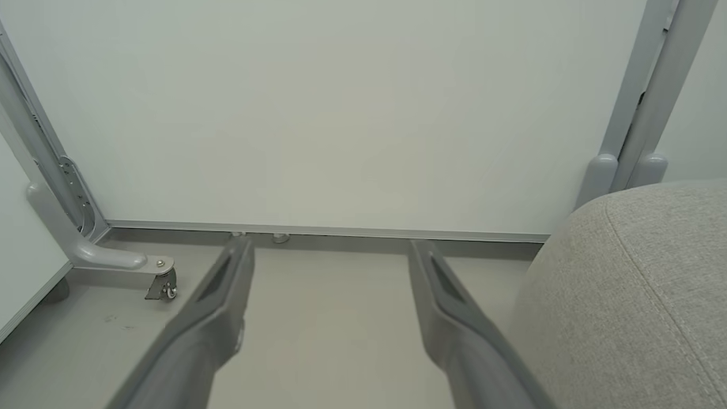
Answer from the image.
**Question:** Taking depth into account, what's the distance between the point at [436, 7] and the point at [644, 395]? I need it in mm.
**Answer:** 472

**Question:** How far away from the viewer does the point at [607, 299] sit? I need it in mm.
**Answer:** 306

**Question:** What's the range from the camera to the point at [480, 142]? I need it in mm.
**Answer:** 626

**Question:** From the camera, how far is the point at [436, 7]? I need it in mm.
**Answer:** 525

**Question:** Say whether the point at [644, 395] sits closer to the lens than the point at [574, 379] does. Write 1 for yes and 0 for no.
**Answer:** 1

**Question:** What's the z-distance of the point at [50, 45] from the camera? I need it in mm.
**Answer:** 581

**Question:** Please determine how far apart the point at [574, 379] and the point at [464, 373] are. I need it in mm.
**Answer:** 291

